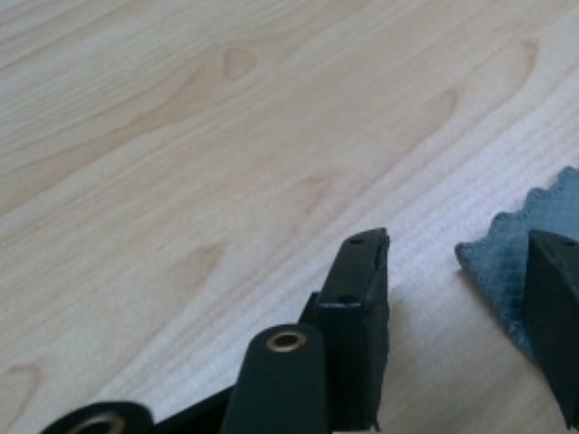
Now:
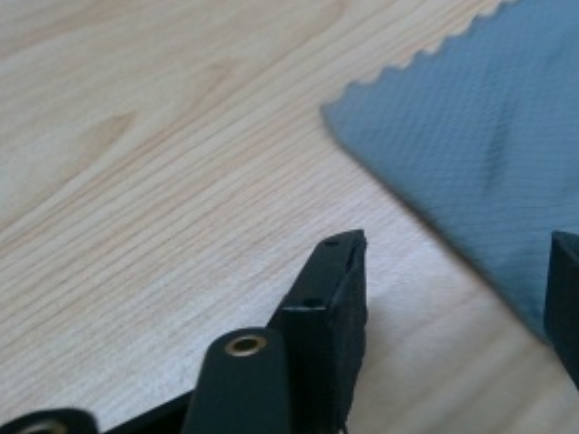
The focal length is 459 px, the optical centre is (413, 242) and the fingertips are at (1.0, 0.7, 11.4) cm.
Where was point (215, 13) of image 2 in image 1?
[308, 106]
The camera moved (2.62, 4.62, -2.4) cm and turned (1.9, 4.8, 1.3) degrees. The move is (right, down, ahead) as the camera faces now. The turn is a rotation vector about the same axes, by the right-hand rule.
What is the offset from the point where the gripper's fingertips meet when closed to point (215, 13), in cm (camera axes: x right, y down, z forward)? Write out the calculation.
Same point in image 1: (308, 106)
Lens distortion: small
With the camera's turn undone = (308, 106) rotated by (-1.9, -4.8, -1.3) degrees = (265, 122)
Parallax in y = 122 − 13 = 109 px
Pixels from centre = 122 − 242 = -120 px
Depth = (focal length × move down − pixels from centre × move ahead) ÷ parallax = (459 × 4.62 − (-120) × (-2.4)) ÷ 109 = (2120.58 − 288) ÷ 109 = 1832.58 ÷ 109 = 16.8 cm
Right of the camera = (x − centre x) × depth ÷ focal length = (215 − 413) × 16.8 ÷ 459 = -7.2 cm
Down from the camera = (y − centre y) × depth ÷ focal length = (13 − 242) × 16.8 ÷ 459 = -8.4 cm
Offset = (right, down, depth) − fingertips = (-7.2, -8.4, 16.8) − (1.0, 0.7, 11.4) = (-8.2, -9.1, 5.4) cm
Would the fingertips close on that exact spot? no
